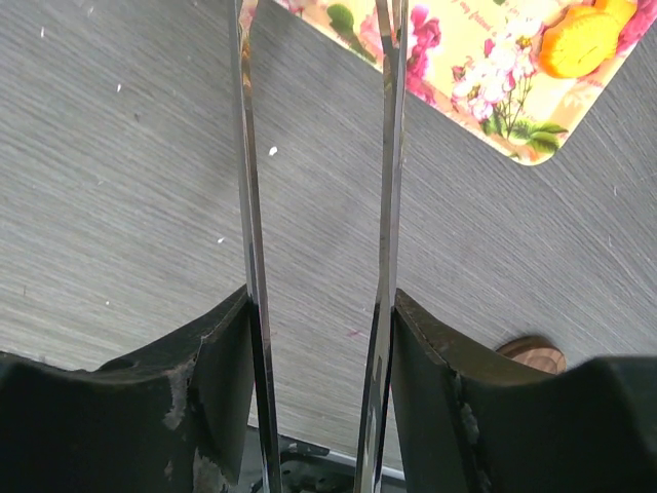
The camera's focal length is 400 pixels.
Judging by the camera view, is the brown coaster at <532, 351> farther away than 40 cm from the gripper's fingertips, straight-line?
nope
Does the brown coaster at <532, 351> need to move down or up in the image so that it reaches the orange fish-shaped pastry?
up
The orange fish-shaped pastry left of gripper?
nope
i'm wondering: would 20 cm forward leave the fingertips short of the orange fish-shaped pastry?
nope
